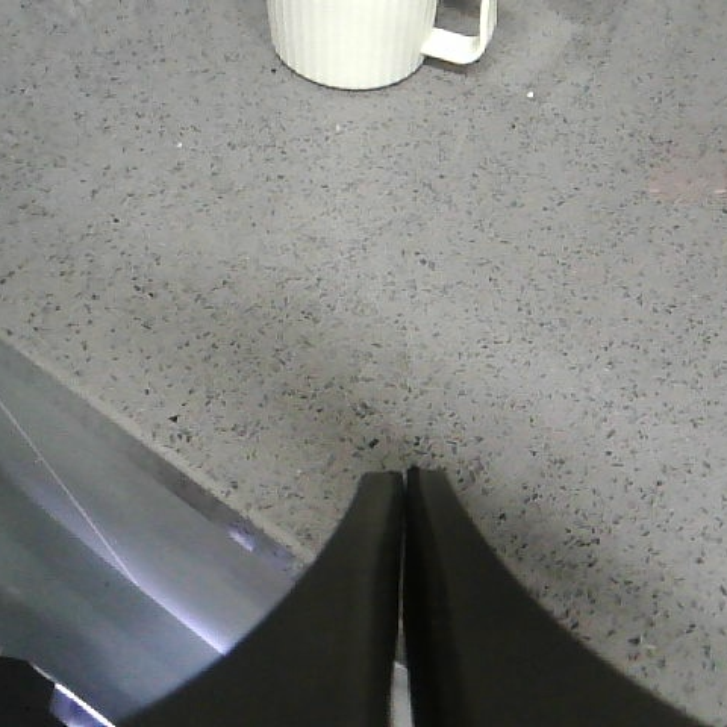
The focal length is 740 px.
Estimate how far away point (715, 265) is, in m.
0.303
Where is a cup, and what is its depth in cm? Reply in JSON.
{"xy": [341, 44], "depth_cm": 31.5}
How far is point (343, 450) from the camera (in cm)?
24.0
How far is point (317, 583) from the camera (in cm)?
8.0
